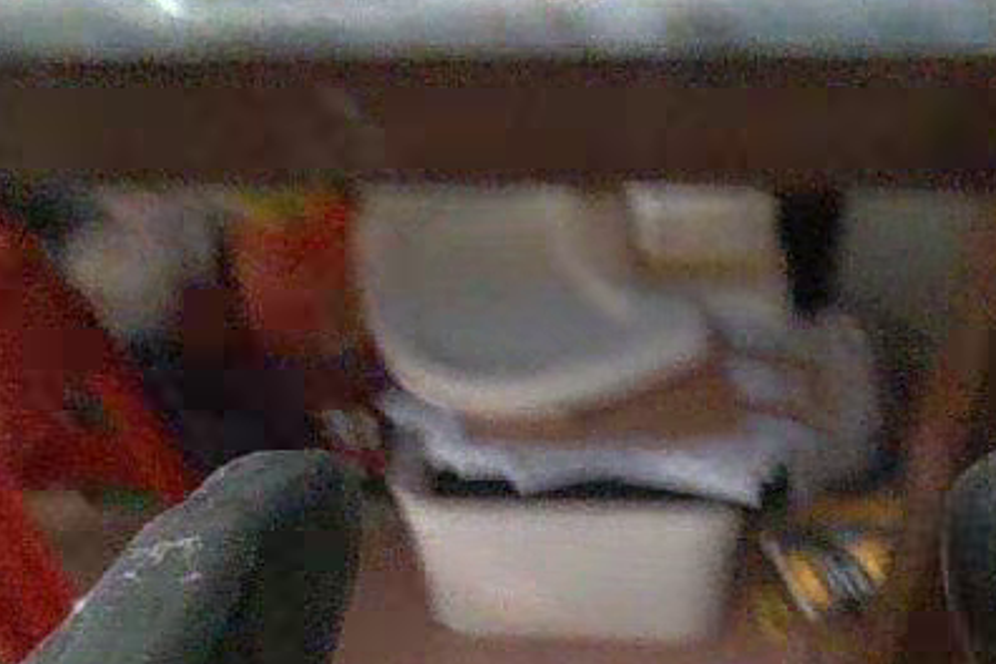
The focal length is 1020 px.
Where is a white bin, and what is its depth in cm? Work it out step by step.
Pixel: (559, 526)
Edge pixels: (415, 554), (728, 582)
Span in pixels = √((728 − 415)² + (582 − 554)²) = 314 px
True span ≈ 30.1 cm
Distance = focal length × true span ÷ span in pixels = 1020 × 30.1 ÷ 314 = 97.8 cm
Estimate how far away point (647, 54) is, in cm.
40.4
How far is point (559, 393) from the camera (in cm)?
89.5
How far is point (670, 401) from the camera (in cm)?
91.3
